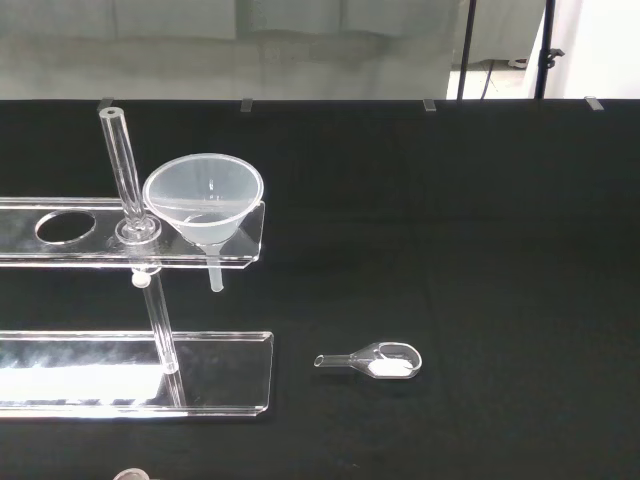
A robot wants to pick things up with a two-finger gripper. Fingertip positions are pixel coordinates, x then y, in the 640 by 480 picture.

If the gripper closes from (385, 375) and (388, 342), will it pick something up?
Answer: Yes

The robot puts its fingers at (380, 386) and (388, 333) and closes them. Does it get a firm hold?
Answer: Yes

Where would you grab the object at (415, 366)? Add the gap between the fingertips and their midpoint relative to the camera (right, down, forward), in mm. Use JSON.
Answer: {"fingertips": [[383, 383], [387, 335]], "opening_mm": 61, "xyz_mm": [64, 119, 618]}

